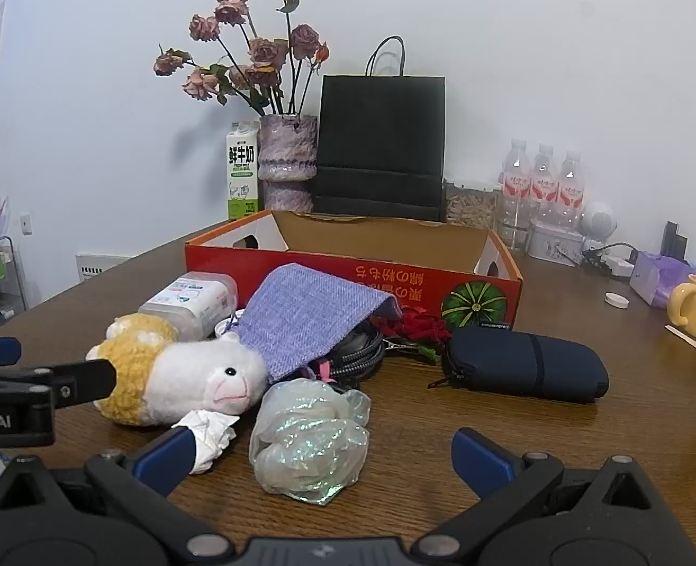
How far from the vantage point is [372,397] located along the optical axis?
275mm

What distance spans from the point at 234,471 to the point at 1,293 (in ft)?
6.919

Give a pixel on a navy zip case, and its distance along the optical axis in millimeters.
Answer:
(526, 365), 276 millimeters

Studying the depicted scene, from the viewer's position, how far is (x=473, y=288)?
1.087 feet

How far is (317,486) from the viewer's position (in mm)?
174

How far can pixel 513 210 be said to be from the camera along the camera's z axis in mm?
720

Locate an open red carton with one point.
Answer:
(356, 272)

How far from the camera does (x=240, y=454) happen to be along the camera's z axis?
213 millimetres

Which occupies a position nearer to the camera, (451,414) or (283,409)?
(283,409)

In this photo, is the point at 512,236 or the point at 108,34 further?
the point at 108,34

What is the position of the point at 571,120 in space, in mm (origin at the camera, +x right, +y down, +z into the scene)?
(486, -371, 710)

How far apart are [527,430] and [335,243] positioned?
40.5cm

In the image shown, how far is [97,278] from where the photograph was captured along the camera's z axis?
50.7 centimetres

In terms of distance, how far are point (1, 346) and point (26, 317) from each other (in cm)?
27.6

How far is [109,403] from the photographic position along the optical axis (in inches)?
7.99

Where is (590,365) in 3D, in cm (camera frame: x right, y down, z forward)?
(20.3, 6.1, 27.8)

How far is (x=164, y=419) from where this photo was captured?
214 millimetres

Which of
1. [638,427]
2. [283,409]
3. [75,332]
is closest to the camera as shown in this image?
[283,409]

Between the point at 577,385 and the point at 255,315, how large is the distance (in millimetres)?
264
